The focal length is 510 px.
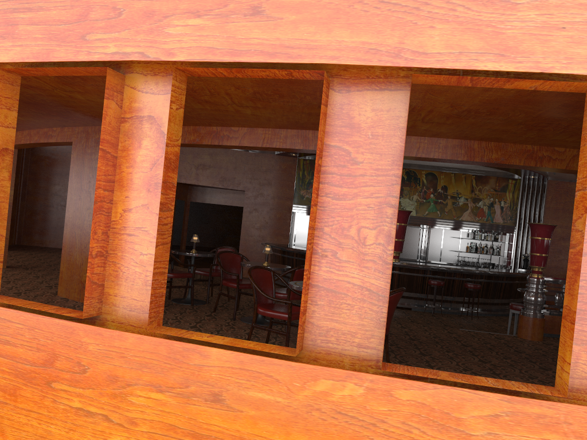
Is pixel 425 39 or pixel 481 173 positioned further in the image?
pixel 481 173

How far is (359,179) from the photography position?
2.65m

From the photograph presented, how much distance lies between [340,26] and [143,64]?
1.24 meters

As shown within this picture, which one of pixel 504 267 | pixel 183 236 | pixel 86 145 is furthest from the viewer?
pixel 183 236

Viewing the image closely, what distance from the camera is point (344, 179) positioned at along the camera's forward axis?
8.74ft

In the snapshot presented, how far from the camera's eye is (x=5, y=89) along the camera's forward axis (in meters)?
3.22

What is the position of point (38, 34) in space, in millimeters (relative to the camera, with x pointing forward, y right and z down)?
(2989, -1502, -1132)

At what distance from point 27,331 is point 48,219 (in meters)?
11.4

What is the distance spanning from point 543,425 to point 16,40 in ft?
11.5

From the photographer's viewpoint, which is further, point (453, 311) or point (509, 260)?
point (509, 260)

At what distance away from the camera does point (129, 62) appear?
302 cm

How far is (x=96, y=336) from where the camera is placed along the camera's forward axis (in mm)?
2786

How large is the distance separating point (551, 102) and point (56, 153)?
41.5ft

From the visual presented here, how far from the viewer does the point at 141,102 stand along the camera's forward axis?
9.81 feet

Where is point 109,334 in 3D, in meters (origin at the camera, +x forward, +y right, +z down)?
(2.76, -1.00, 0.58)

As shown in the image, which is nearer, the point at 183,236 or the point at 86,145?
the point at 86,145

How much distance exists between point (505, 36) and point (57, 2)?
246 cm

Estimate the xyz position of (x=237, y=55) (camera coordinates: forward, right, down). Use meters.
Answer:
(2.59, -0.29, -0.88)

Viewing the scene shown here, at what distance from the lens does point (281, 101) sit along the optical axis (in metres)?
4.11

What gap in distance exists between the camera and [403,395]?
7.82 feet

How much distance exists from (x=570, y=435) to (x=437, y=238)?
12621mm

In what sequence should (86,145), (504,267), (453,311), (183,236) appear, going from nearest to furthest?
(86,145), (453,311), (504,267), (183,236)

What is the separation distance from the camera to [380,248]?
2622 millimetres
